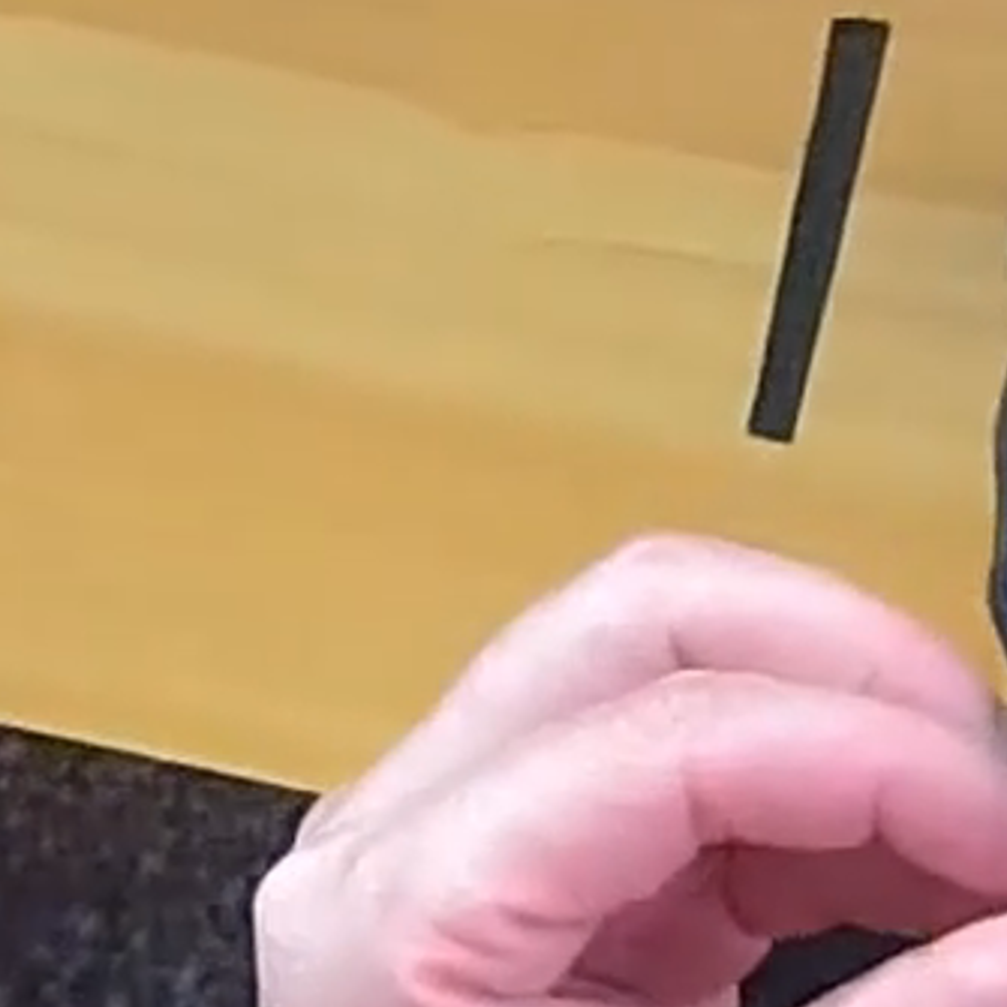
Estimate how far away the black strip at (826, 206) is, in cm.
36.6
